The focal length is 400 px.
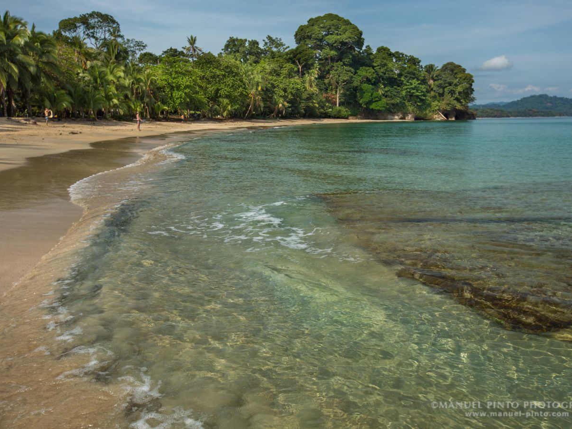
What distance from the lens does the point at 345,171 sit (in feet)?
51.5

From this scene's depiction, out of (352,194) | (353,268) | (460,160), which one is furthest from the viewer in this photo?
(460,160)

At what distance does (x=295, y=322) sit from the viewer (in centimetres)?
393

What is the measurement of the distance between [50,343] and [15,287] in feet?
5.22

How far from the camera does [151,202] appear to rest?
930 cm

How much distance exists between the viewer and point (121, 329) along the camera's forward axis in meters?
3.66

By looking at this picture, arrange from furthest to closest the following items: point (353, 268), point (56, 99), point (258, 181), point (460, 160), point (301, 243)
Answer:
1. point (56, 99)
2. point (460, 160)
3. point (258, 181)
4. point (301, 243)
5. point (353, 268)

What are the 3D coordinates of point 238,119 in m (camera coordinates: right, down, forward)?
(-8.10, -16.29, 67.91)

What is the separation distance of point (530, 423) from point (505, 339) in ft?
3.68

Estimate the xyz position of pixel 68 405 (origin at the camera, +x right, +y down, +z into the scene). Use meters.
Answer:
(-1.43, 1.25, 2.62)

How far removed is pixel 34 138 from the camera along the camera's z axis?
24.3 meters

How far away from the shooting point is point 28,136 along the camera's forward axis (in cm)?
2511

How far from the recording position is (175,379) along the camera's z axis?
9.77 feet

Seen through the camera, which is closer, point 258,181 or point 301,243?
point 301,243

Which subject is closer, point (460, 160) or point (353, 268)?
point (353, 268)

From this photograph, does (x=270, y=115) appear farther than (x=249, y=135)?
Yes

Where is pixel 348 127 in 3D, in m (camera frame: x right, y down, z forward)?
(9.94, -13.70, 62.48)

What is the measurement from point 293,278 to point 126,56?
66615mm

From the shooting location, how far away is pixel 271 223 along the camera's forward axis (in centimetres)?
770

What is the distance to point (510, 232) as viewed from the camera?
701cm

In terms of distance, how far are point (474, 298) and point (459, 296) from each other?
6.2 inches

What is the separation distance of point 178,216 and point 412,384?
6079 mm

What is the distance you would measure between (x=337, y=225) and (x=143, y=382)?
5199 mm
